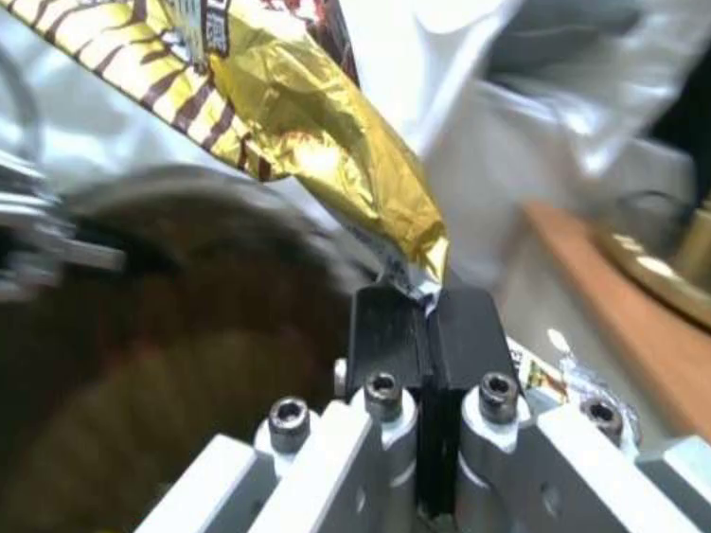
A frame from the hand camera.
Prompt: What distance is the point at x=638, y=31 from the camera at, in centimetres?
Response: Around 49.2cm.

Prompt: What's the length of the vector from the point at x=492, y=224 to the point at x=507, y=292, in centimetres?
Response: About 8.0cm.

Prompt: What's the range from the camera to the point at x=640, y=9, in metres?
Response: It's roughly 0.479m from the lens.

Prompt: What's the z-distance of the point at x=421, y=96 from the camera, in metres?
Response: The depth is 0.333m.

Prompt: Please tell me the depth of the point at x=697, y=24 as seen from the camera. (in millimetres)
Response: Around 486mm.

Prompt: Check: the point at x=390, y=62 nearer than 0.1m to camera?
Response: No.

